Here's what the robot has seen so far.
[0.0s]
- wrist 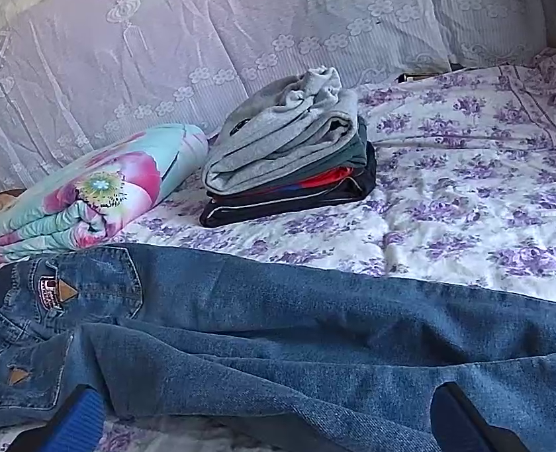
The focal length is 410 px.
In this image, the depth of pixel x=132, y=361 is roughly 23 cm.
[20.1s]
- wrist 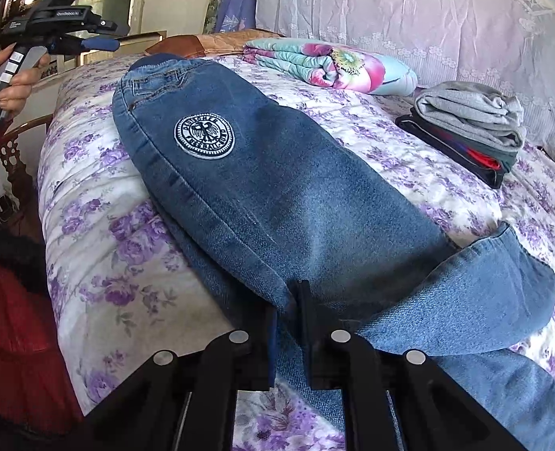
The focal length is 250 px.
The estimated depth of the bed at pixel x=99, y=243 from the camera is 13 cm.
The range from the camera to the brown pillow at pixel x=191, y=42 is 61 cm.
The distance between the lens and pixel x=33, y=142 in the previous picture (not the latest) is 104 cm.
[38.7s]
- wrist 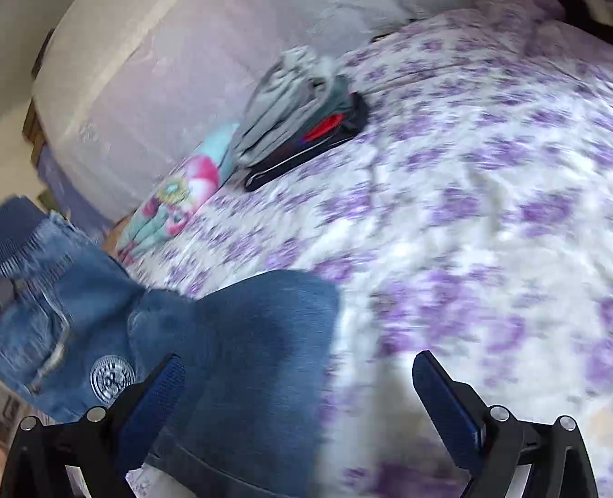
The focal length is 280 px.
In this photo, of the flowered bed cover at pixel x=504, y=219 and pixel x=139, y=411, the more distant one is the flowered bed cover at pixel x=504, y=219.
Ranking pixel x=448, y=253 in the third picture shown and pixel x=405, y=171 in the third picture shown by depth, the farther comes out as pixel x=405, y=171 in the third picture shown.
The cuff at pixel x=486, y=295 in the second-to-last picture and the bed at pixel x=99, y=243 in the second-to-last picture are 24 cm apart.
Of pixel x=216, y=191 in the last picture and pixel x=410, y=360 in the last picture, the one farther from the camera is pixel x=216, y=191 in the last picture.
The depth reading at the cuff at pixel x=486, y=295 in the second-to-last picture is 10 cm.
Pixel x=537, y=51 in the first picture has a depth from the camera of 69 cm.
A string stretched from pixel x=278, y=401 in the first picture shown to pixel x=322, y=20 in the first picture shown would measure 82 cm.
